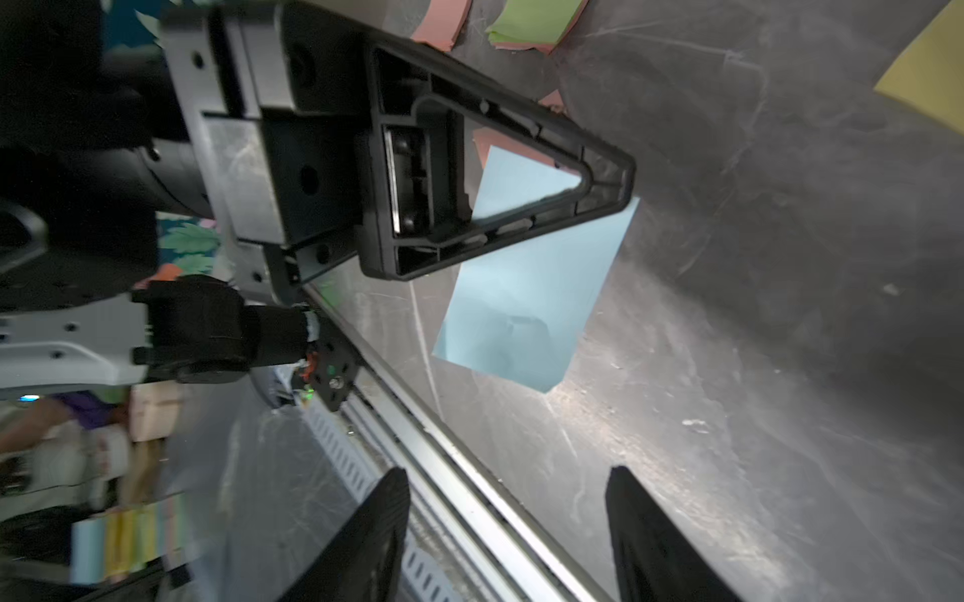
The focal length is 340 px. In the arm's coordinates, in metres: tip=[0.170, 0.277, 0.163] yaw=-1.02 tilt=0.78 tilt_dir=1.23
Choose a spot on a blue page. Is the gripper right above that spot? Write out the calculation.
Blue page: pixel (527, 289)
Going straight down, the gripper lands at: (619, 401)
Offset right in the picture: about -0.001 m
Offset up in the picture: about 0.055 m
Picture right, in the arm's axes = (cos(yaw), sin(yaw)) = (cos(-1.02), sin(-1.02)) = (0.523, -0.852)
Picture up, in the arm's axes = (-sin(yaw), cos(yaw)) = (0.852, 0.523)
Move = offset right * picture right + offset up * picture up = -0.001 * (0.523, -0.852) + 0.055 * (0.852, 0.523) = (0.046, 0.030) m
Goal = tip + move = (0.170, 0.277) + (0.046, 0.030) = (0.216, 0.307) m
Length of the move = sqrt(0.046^2 + 0.030^2) = 0.055 m
Lined up (within 0.02 m)? 0.055 >= 0.02, so no
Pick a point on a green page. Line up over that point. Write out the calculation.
Green page: pixel (533, 21)
Going straight down, the gripper lands at: (619, 401)
Offset right in the picture: about -0.051 m
Offset up in the picture: about 0.272 m
Picture right, in the arm's axes = (cos(yaw), sin(yaw)) = (cos(-1.02), sin(-1.02)) = (0.523, -0.852)
Picture up, in the arm's axes = (-sin(yaw), cos(yaw)) = (0.852, 0.523)
Move = offset right * picture right + offset up * picture up = -0.051 * (0.523, -0.852) + 0.272 * (0.852, 0.523) = (0.205, 0.186) m
Goal = tip + move = (0.170, 0.277) + (0.205, 0.186) = (0.375, 0.463) m
Length of the move = sqrt(0.205^2 + 0.186^2) = 0.277 m
Lined up already (within 0.02 m)? 0.277 >= 0.02, so no
